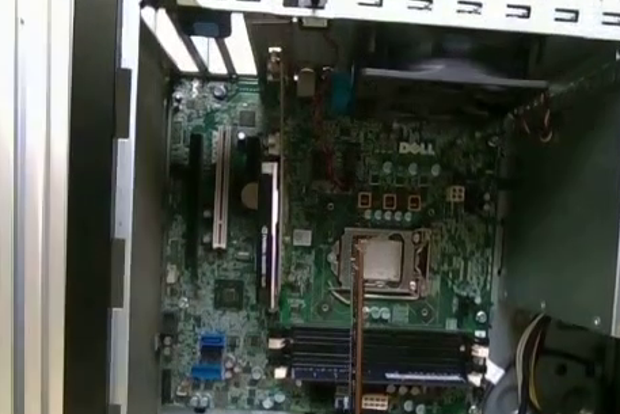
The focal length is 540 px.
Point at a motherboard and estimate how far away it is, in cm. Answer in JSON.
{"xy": [282, 179], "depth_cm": 32.7}
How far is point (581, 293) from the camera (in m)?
0.29
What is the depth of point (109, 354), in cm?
24.5
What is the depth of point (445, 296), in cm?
40.4
